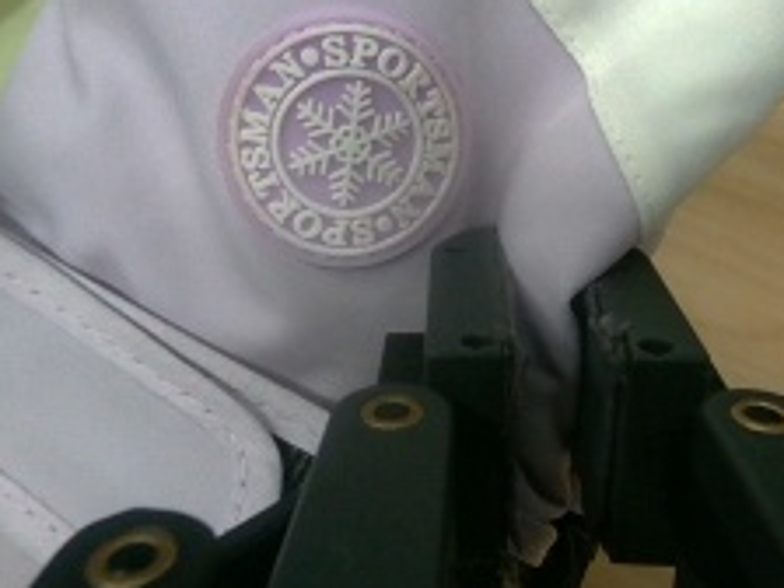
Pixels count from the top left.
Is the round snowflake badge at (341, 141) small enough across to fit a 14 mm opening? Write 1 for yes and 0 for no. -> 0
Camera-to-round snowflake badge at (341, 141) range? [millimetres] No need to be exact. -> 91
